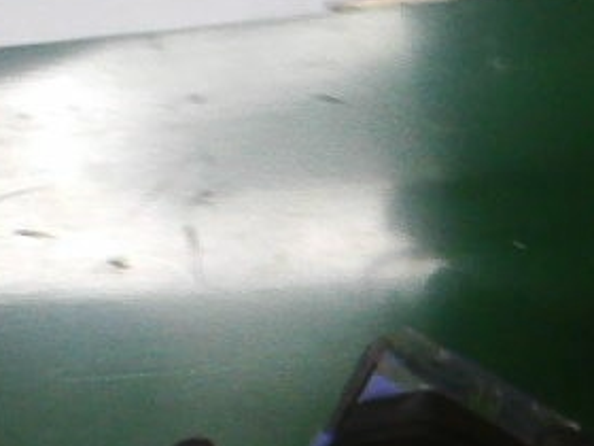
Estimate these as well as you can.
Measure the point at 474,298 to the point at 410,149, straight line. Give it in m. About 0.038 m.
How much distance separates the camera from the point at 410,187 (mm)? About 247 mm.
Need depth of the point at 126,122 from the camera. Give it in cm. About 25.7 cm.
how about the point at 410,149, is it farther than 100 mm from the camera Yes.
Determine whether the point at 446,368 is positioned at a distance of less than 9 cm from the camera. No.
